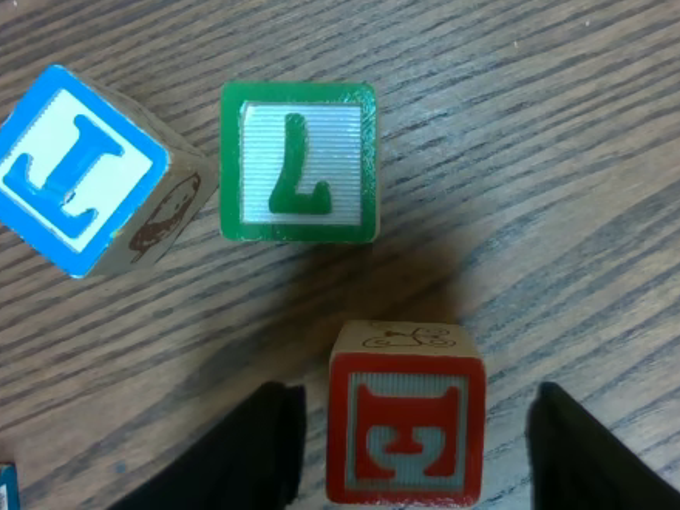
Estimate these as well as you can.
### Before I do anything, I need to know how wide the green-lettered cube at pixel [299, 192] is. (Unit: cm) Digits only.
2.9

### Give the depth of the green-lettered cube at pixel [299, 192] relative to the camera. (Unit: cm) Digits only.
9.4

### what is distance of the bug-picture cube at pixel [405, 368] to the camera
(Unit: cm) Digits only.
9.4

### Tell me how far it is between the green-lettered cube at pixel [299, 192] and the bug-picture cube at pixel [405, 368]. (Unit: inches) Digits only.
1.5

